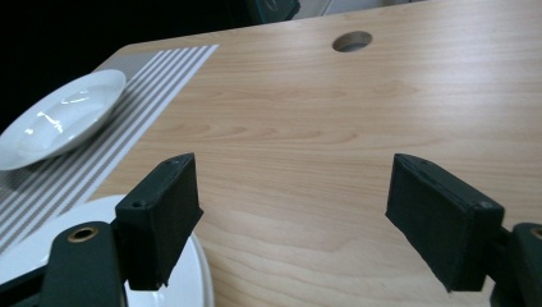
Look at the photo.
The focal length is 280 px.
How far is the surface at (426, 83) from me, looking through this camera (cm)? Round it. 26 centimeters
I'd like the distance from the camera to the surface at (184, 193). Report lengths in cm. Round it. 9 centimeters
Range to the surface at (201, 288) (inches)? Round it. 6 inches
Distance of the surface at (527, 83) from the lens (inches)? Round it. 9 inches
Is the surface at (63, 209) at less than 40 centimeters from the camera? yes
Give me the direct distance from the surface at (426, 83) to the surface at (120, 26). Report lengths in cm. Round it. 128 centimeters
